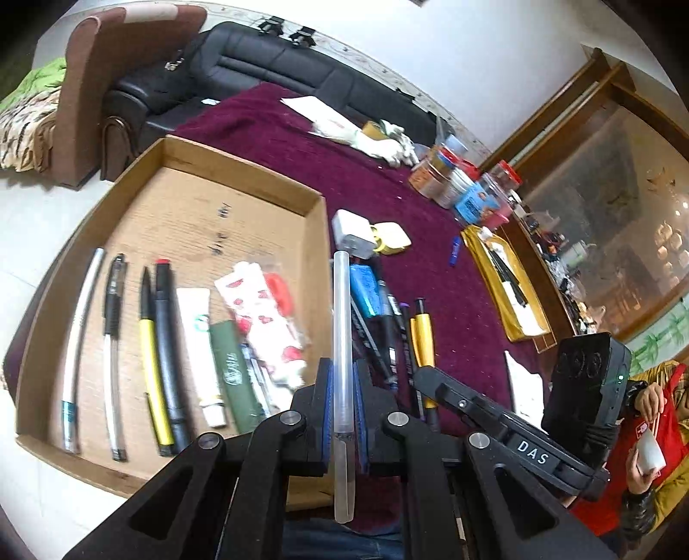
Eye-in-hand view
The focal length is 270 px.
What is the distance between the camera and point (251, 353) in mm? A rough figure will do.
Answer:
179
Is point (497, 119) nearer than 3200 mm to the camera or not? Return a boolean.
Answer:
true
Check whether point (407, 87) lies at a greater depth than point (353, 143). Return a boolean.
Answer:
true
What distance is point (319, 509) from the camera at in mm? A rough figure will do.
Answer:
156
nearer the camera? point (452, 127) or point (529, 364)
Answer:
point (529, 364)
